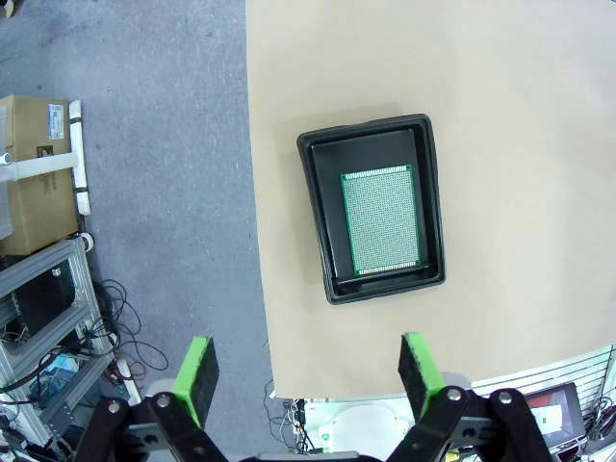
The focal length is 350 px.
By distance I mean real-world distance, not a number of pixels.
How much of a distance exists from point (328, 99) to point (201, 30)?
3.506 feet

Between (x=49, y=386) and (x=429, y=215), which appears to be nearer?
(x=429, y=215)

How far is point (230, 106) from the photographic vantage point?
119.3 cm

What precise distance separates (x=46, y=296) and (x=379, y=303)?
138.2cm

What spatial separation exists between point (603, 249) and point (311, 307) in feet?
1.490

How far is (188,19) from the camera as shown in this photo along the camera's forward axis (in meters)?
1.089

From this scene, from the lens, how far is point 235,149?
123.7 centimetres

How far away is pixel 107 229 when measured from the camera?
1337mm

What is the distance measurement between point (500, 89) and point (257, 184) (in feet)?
1.013

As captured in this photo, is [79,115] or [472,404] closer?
[472,404]

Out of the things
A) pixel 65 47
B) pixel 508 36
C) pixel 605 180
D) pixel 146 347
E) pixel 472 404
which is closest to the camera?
pixel 472 404

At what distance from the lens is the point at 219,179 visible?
4.167 ft

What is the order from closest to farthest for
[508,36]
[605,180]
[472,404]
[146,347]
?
[472,404] → [508,36] → [605,180] → [146,347]

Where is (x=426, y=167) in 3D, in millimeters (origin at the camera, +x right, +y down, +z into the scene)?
(125, -71, 346)

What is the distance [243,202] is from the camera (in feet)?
4.239

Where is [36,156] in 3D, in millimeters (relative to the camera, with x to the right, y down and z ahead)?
(-1041, -301, 1006)

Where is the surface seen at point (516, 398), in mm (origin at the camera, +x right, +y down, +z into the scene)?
(64, 50, 84)

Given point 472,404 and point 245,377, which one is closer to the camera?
point 472,404

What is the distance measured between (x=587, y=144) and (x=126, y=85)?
1.455 m

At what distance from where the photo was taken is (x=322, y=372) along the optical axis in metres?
0.448

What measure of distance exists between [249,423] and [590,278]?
1.698 m

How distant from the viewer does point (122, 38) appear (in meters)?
1.104

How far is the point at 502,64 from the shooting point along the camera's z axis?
332 millimetres
